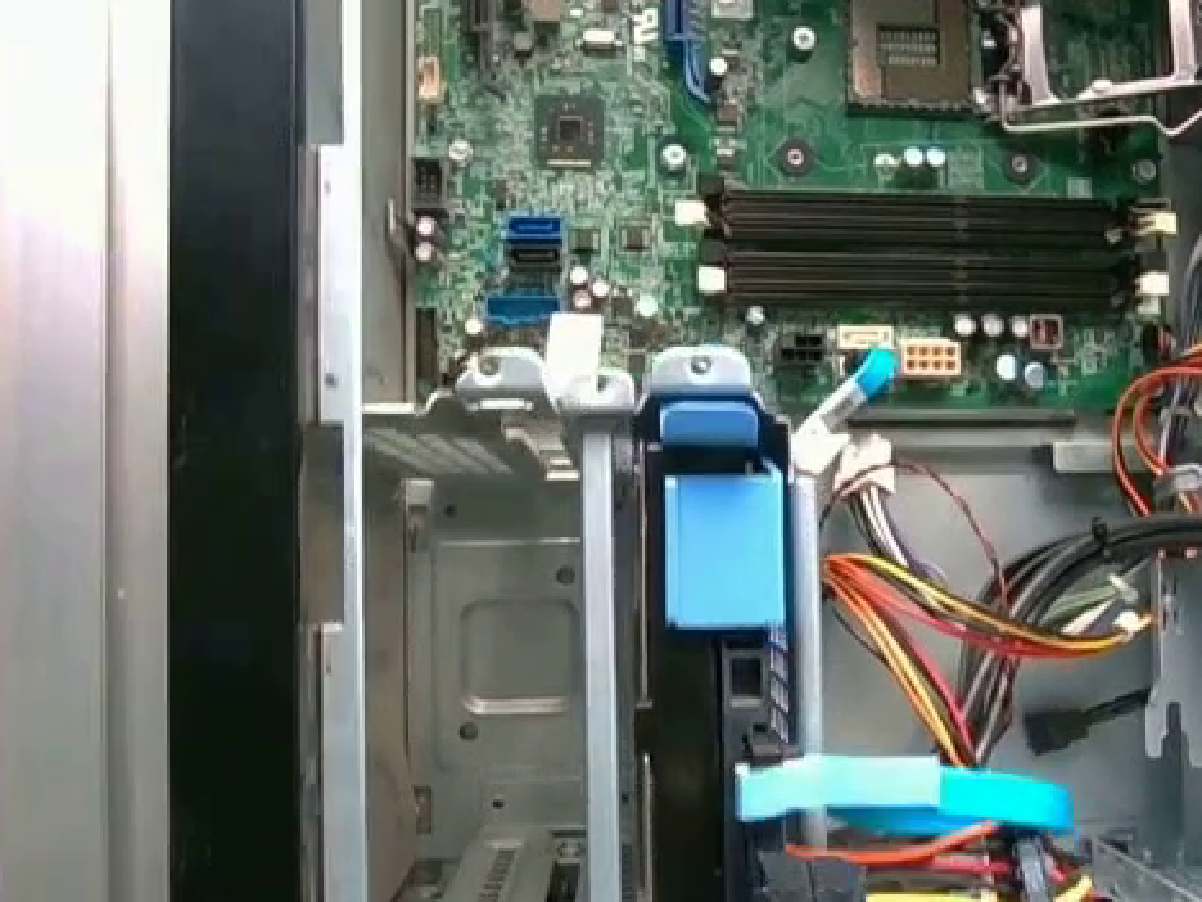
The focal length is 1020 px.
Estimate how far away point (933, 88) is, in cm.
33.0
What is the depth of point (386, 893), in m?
0.260
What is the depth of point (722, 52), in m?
0.324
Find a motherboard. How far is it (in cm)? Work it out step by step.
Pixel: (702, 104)
Endpoints: (414, 145), (1159, 145)
Size in the image = 1159 - 414 = 745 px
Physical size ~ 24.1 cm
Distance = focal length * physical size / size in the image = 1020 * 24.1 / 745 = 33.0 cm
